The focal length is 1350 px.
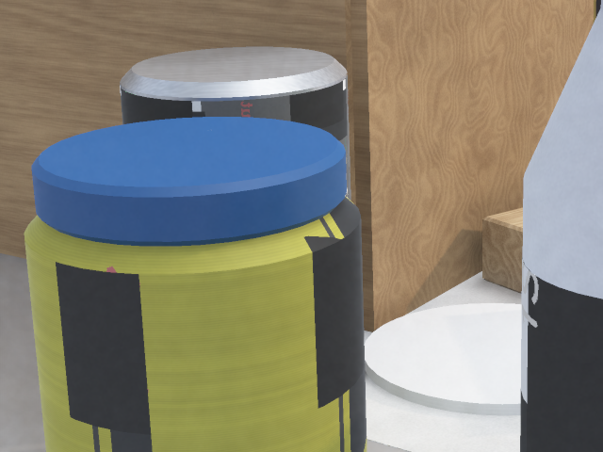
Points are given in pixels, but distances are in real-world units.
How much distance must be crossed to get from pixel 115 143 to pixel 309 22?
13.8cm

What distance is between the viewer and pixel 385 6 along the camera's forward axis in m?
0.480

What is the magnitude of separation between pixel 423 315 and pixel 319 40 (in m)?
0.111

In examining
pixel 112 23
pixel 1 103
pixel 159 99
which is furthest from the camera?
pixel 1 103

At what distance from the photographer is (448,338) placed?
1.594ft

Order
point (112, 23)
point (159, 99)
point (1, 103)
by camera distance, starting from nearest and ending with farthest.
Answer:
1. point (159, 99)
2. point (112, 23)
3. point (1, 103)

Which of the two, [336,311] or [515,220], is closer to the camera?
[336,311]

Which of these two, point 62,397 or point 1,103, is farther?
point 1,103

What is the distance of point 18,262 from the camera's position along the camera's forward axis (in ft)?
1.987

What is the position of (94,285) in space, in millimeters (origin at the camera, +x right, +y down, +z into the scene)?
(-50, 14, 326)

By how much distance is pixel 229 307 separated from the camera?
1.061ft

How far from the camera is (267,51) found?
459mm

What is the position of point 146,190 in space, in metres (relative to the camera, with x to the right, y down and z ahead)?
(-0.037, -0.008, 0.319)

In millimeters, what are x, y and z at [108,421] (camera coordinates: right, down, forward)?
(-48, 49, 336)

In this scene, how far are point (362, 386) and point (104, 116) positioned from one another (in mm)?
232

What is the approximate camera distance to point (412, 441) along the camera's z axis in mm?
416

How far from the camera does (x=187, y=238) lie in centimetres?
32.1

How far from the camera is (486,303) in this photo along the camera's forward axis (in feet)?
1.703

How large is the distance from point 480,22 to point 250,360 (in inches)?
9.95

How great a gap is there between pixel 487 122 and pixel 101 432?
268mm

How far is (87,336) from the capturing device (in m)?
0.332

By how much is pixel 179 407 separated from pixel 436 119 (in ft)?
0.738

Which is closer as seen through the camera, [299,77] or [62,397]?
[62,397]
